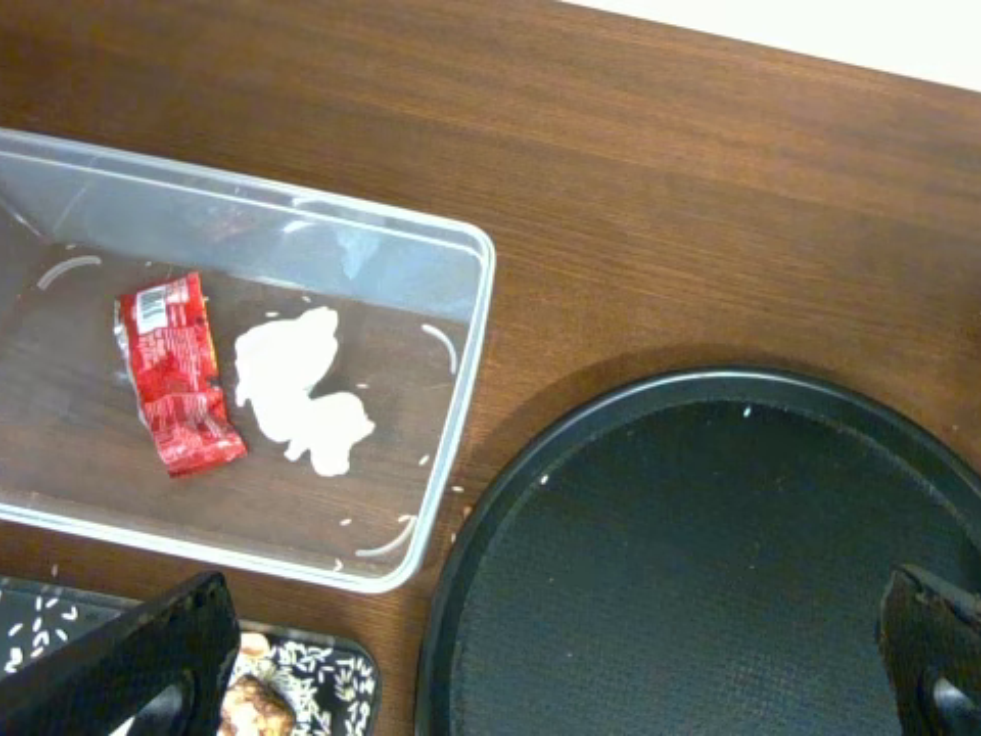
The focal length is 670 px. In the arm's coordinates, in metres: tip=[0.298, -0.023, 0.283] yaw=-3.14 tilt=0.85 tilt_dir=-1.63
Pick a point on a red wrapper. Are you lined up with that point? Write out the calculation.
Red wrapper: pixel (164, 338)
Going straight down, the gripper lands at: (521, 634)
Error right in the image: about -0.218 m
Error up in the image: about 0.159 m
Image right, in the arm's axes = (cos(yaw), sin(yaw)) = (cos(-3.14), sin(-3.14)) = (-1.000, -0.002)
Image up, in the arm's axes = (-sin(yaw), cos(yaw)) = (0.002, -1.000)
Move = error right * image right + error up * image up = -0.218 * (-1.000, -0.002) + 0.159 * (0.002, -1.000) = (0.218, -0.159) m
Goal = tip + move = (0.298, -0.023) + (0.218, -0.159) = (0.516, -0.182) m
Distance to move = sqrt(0.218^2 + (-0.159)^2) = 0.270 m
Lined up (within 0.02 m)? 0.270 >= 0.02, so no
